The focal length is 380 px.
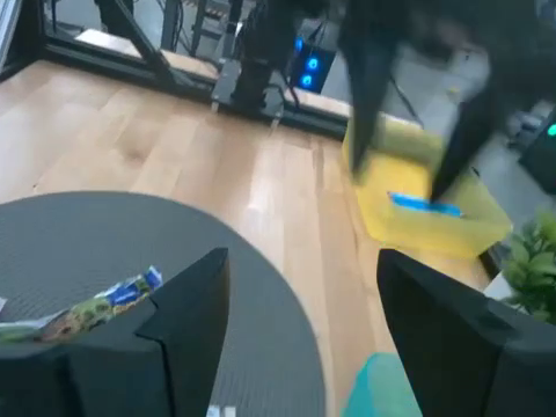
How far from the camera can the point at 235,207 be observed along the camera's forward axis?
46.2 centimetres

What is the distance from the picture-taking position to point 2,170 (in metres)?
0.399

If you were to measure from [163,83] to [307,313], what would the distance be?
1.511 feet

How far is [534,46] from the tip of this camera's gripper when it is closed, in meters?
0.154

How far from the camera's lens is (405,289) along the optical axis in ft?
0.291

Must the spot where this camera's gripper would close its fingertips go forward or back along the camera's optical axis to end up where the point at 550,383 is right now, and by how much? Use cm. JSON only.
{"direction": "back", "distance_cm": 5.9}

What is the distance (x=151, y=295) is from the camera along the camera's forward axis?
74 mm

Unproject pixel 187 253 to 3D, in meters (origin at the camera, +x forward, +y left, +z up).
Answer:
(0.385, 0.093, -0.046)

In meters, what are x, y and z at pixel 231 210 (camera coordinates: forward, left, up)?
(0.458, 0.057, -0.002)

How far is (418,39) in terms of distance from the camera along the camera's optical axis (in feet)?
0.585

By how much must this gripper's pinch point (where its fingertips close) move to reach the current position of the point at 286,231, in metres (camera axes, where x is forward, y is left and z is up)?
(0.348, -0.001, -0.009)

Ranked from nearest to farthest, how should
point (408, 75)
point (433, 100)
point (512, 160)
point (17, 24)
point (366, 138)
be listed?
point (366, 138)
point (17, 24)
point (512, 160)
point (433, 100)
point (408, 75)

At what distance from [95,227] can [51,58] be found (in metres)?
0.398

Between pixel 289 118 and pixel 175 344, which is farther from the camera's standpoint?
pixel 289 118

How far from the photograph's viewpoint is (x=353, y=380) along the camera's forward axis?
13.08 inches

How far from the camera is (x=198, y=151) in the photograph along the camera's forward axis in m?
0.534

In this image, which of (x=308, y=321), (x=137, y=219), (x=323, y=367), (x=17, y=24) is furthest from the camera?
(x=17, y=24)

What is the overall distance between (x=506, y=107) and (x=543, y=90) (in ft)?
0.059

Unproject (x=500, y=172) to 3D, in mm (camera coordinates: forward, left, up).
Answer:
(3027, -1794, 294)

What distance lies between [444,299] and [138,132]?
522 millimetres

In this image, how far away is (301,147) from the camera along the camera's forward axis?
2.045 feet

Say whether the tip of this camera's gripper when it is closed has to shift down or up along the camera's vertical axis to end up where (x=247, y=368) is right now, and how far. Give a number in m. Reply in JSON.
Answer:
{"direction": "down", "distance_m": 0.115}

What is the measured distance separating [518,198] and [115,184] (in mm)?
3015

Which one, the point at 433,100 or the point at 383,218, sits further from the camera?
the point at 433,100

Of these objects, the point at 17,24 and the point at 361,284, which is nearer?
the point at 361,284

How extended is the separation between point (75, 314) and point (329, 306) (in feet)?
0.765

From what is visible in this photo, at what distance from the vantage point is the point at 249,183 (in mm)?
510
